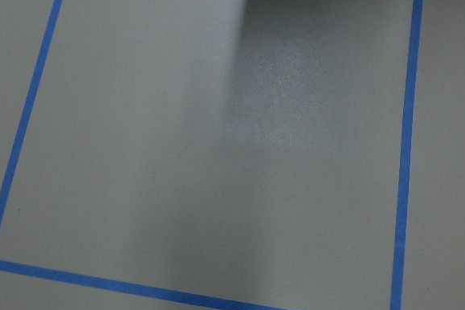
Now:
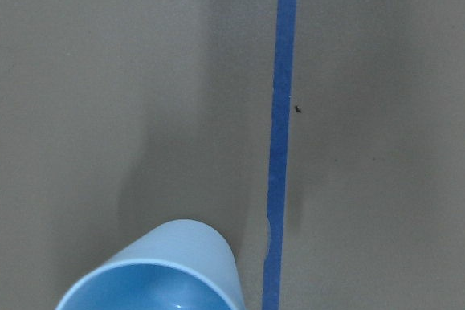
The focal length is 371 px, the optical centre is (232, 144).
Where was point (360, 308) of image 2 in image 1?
out of view
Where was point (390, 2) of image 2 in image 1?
out of view
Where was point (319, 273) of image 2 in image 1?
out of view
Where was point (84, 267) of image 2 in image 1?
out of view
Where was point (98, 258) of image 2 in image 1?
out of view
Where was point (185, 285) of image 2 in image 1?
out of view
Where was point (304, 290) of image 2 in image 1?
out of view
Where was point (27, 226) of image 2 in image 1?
out of view
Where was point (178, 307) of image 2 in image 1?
out of view
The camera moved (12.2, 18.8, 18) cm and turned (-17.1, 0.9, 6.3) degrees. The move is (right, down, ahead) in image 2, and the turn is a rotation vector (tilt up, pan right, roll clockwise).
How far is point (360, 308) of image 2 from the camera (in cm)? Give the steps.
In image 1: out of view, so can't triangulate
Estimated depth ≈ 21.9 cm
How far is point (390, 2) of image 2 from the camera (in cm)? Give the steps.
In image 1: out of view, so can't triangulate
Estimated depth ≈ 20.1 cm
